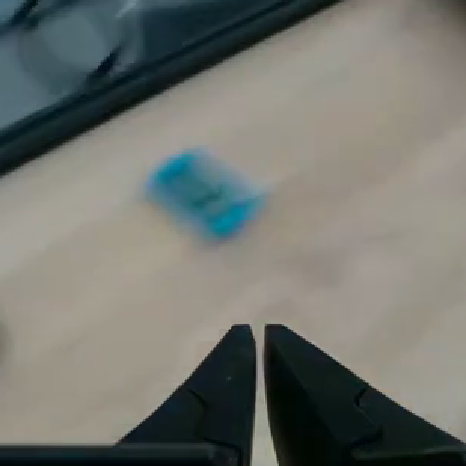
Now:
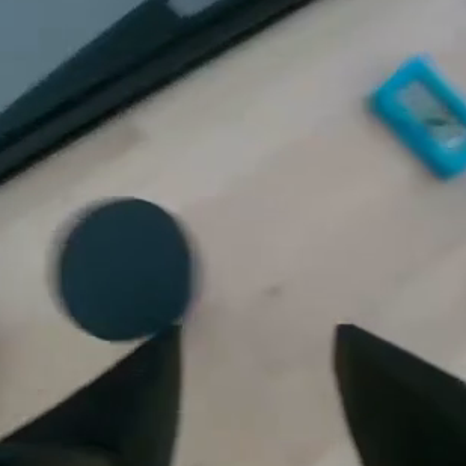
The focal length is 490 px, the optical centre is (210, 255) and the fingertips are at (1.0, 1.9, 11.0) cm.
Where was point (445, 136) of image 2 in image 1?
[219, 208]
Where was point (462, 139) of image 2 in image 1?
[234, 209]
